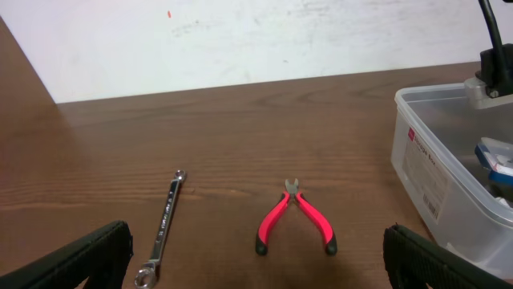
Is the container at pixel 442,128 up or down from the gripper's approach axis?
Down.

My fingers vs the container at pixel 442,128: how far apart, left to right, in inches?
Right 9in.

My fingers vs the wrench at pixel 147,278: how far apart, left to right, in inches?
Left 4in.

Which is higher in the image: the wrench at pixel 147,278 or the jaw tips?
The jaw tips.

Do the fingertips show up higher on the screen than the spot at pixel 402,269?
Yes.

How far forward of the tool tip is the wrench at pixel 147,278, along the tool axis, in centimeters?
Approximately 10cm.

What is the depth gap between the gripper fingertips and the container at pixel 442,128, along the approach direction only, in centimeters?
Approximately 23cm.

